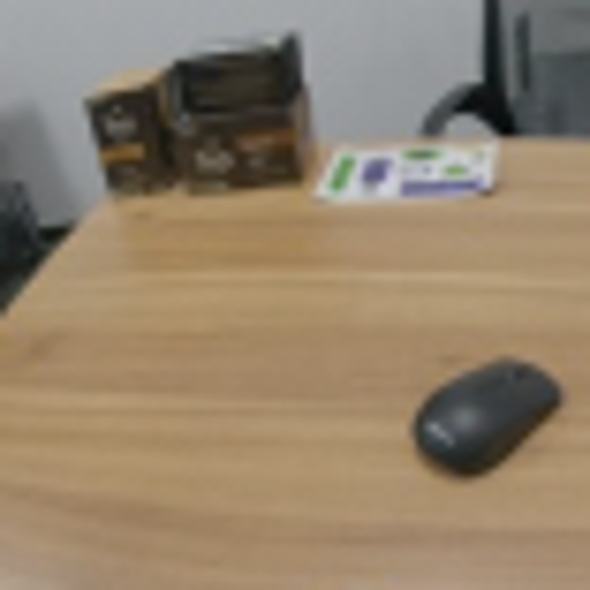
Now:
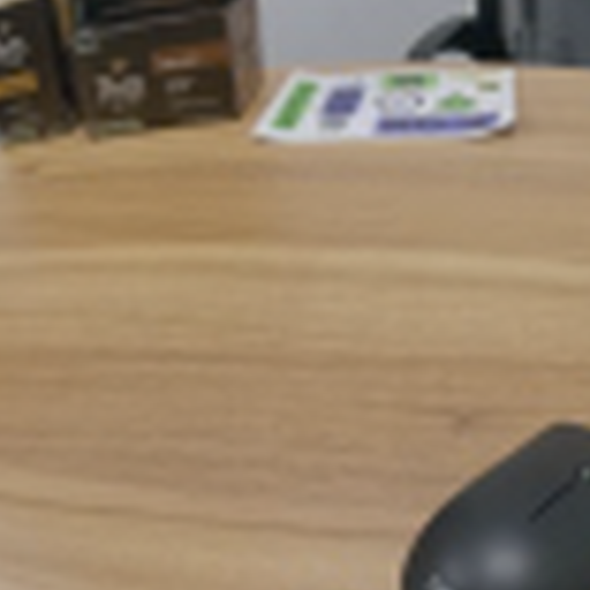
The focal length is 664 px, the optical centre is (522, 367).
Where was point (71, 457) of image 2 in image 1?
[218, 387]
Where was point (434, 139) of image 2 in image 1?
[439, 199]
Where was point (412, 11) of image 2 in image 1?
[428, 77]
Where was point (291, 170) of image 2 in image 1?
[341, 221]
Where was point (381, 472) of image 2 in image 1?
[404, 386]
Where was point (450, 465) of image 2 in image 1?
[441, 382]
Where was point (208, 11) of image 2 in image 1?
[278, 108]
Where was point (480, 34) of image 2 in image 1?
[486, 98]
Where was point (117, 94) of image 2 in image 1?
[211, 166]
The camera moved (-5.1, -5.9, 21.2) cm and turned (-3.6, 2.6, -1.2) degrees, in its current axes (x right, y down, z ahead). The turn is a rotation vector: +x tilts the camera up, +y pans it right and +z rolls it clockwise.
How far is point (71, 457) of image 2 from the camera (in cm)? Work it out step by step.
Match in image 1: (218, 387)
Lens distortion: too large to triangulate
Depth ≈ 24.3 cm
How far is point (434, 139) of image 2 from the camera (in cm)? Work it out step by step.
Match in image 1: (439, 199)
Lens distortion: too large to triangulate
Depth ≈ 45.1 cm
